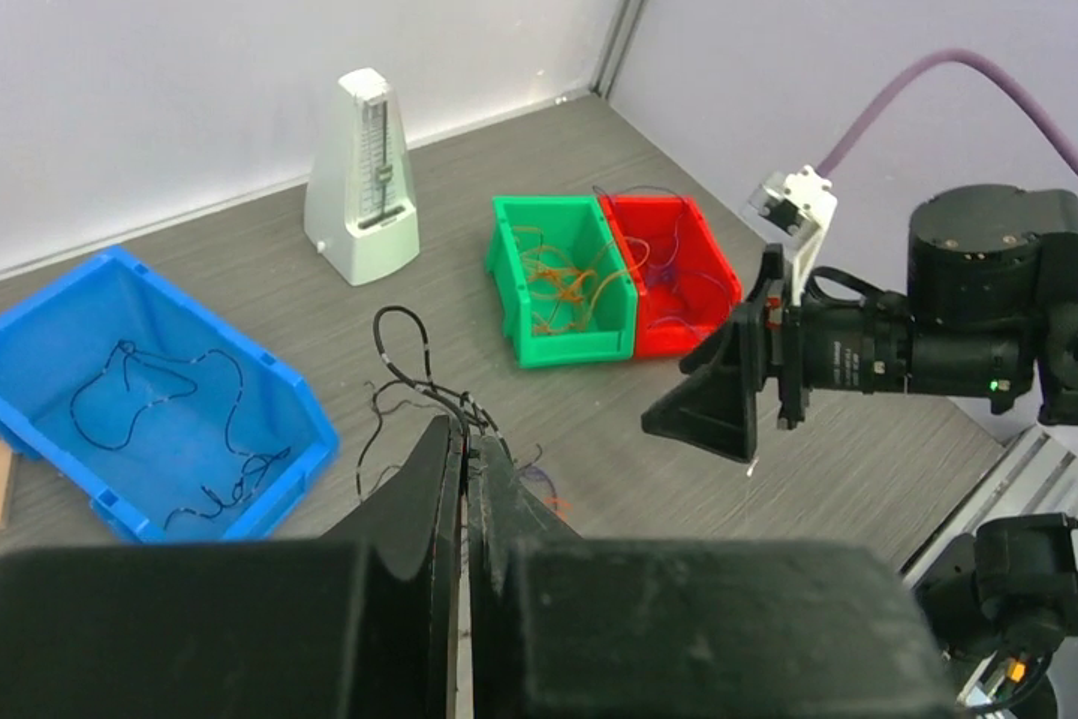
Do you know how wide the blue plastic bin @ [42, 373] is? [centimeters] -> Looks like 15.1 cm.
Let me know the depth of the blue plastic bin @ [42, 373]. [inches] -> Approximately 20.3 in.
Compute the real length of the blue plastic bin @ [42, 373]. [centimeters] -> That's around 25.0 cm.
